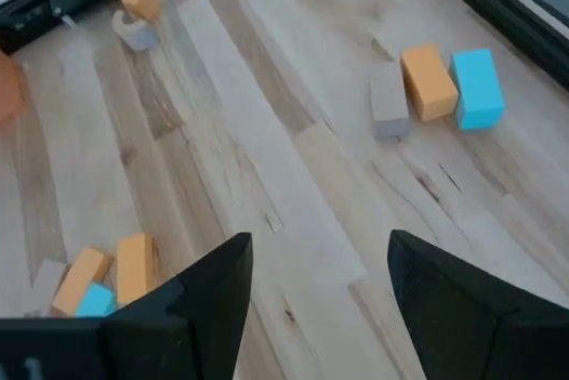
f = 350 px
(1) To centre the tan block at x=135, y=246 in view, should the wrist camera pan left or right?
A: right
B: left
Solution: B
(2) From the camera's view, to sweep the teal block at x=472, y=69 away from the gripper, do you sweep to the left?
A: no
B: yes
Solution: A
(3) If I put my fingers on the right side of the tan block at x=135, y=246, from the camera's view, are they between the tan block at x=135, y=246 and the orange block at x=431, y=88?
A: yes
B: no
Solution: A
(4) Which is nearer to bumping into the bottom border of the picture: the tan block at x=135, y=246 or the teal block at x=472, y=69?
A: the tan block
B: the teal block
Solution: A
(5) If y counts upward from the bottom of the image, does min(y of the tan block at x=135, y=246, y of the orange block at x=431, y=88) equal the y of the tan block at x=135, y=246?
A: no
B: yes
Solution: B
